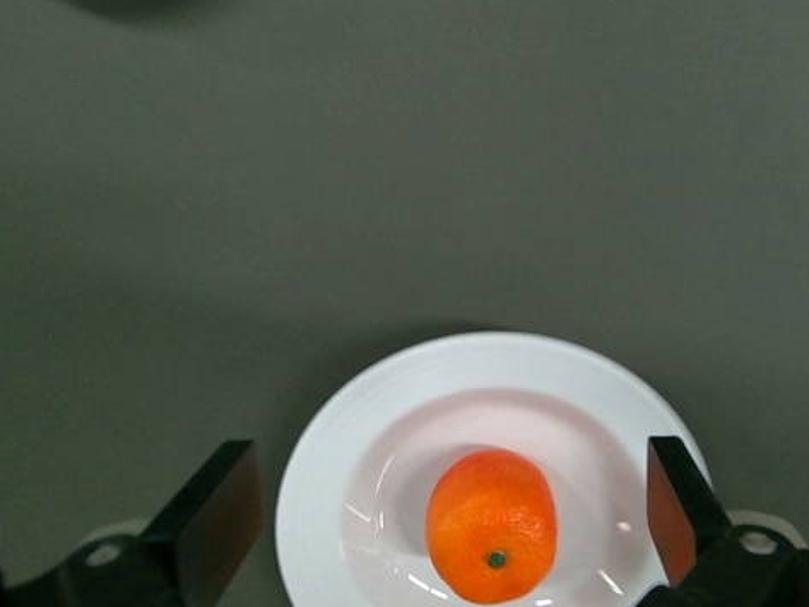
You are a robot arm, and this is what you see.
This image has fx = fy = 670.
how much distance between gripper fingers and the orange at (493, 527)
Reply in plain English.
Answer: The gap from the gripper tips to the orange at (493, 527) is around 163 millimeters.
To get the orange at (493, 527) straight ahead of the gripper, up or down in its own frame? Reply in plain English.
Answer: In the gripper's frame, pointing straight at the orange at (493, 527) requires the gripper to move down.
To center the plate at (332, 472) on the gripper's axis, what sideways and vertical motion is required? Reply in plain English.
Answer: The sideways and vertical offset from the gripper's axis to the plate at (332, 472) is 73 millimeters left and 73 millimeters down.
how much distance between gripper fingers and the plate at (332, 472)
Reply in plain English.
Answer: The gap from the gripper tips to the plate at (332, 472) is around 192 millimeters.
